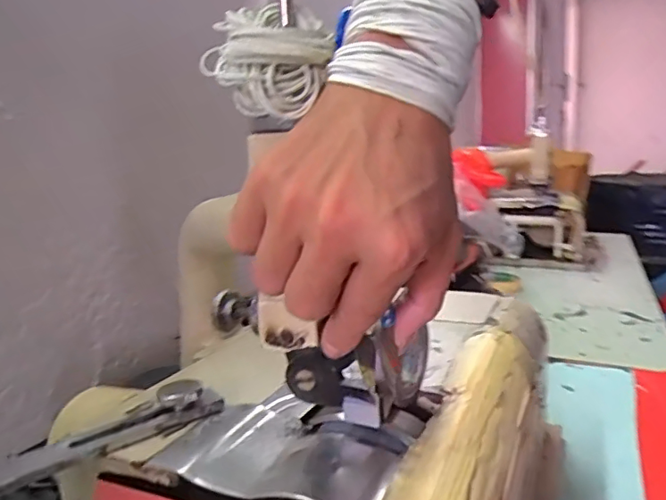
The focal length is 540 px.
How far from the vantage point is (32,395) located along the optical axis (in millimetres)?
483

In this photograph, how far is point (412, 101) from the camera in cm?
22.1

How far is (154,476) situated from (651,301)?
932 mm

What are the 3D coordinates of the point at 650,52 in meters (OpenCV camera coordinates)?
(1.244, -0.776, 2.035)

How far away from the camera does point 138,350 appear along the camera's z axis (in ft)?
1.935

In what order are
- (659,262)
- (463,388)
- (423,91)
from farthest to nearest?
(659,262) → (463,388) → (423,91)

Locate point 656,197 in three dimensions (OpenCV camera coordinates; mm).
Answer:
(1271, -205, 2052)

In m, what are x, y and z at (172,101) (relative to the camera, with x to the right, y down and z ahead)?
(-0.201, -0.187, 0.689)

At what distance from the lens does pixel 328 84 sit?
0.234 m

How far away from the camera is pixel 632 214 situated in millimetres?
2064

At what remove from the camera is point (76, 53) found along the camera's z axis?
58.0cm

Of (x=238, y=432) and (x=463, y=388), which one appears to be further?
(x=463, y=388)

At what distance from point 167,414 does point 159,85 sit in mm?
467

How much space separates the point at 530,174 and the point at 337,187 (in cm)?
114.4

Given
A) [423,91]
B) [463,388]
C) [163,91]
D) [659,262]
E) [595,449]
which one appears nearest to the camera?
[423,91]

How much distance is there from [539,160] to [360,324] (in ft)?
3.753

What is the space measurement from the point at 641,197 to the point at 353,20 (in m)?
2.194

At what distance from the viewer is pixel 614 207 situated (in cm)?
207.1

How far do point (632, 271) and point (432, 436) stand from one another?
0.987m

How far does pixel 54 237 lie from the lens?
495 millimetres

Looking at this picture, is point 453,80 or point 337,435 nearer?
point 453,80

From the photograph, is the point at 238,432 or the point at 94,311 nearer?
the point at 238,432

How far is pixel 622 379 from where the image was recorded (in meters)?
0.644
